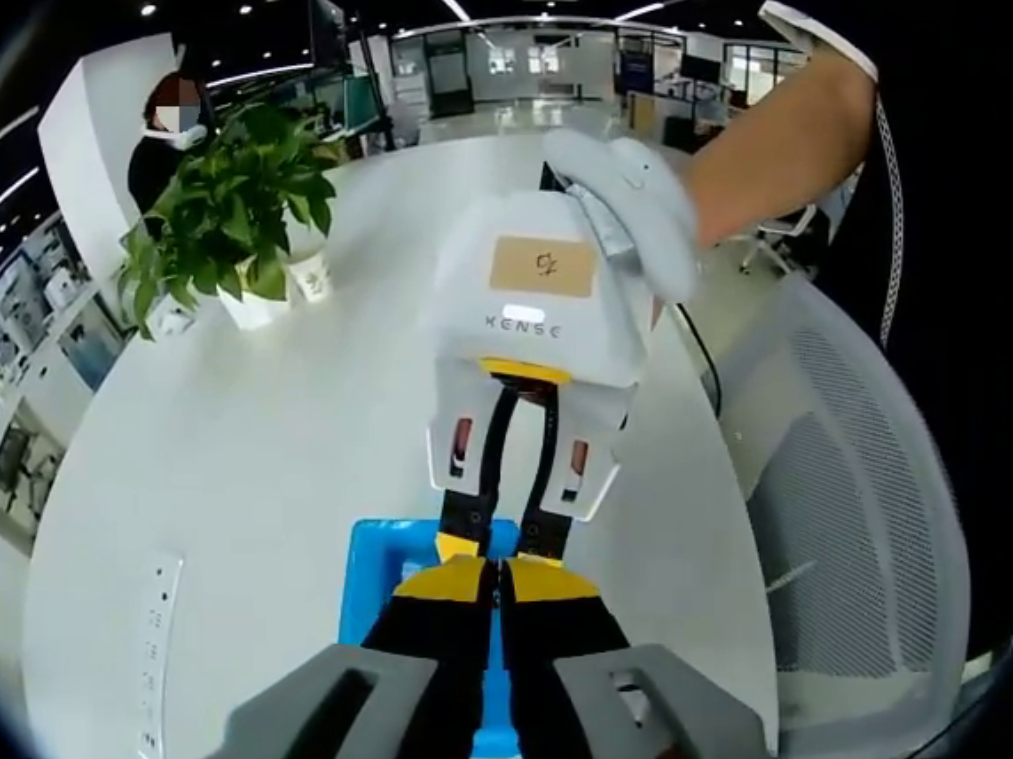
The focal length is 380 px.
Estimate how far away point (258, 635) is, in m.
0.230
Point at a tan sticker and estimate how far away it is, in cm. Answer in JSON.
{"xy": [540, 265], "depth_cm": 9.0}
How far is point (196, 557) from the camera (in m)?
0.276
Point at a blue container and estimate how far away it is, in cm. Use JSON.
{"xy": [389, 552], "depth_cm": 27.8}
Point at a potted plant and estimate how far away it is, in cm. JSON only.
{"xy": [212, 238], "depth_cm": 36.5}
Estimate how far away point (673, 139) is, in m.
3.624
